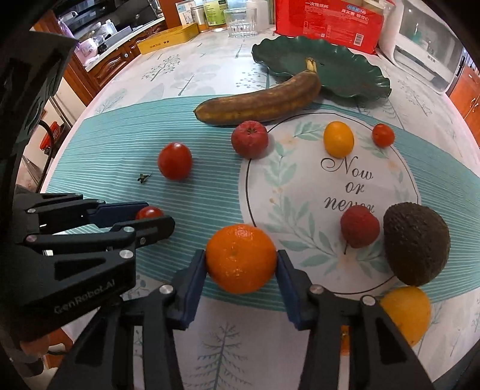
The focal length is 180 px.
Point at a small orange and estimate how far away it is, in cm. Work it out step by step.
Location: (240, 253)
Edge pixels: (205, 258), (276, 258)
Size in the image = 276 − 205 = 71 px
Real size ≈ 4.3 cm
Distance from the camera = focal length × real size ÷ size in the image = 180 × 4.3 ÷ 71 = 10.9 cm
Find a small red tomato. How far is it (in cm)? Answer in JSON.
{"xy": [174, 161], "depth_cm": 14.7}
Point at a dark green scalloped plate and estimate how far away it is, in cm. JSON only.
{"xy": [347, 73], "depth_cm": 20.9}
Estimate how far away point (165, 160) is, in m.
0.148
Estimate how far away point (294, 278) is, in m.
0.087
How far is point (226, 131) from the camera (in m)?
0.184
